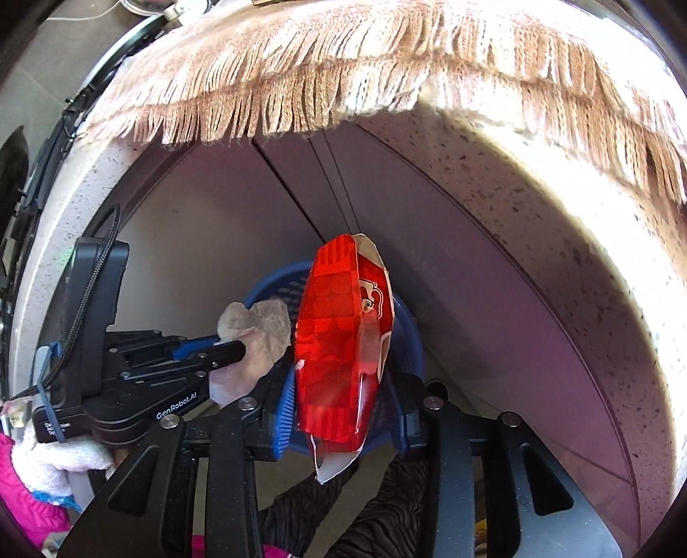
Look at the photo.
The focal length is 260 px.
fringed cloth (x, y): 344,77
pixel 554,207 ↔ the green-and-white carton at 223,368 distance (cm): not in view
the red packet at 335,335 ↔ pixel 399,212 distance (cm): 14.6
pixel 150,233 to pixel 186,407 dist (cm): 17.8
